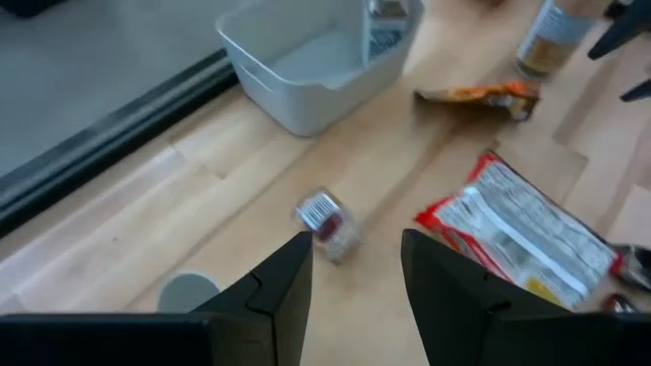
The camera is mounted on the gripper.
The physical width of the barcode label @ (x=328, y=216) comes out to 2.9 cm.
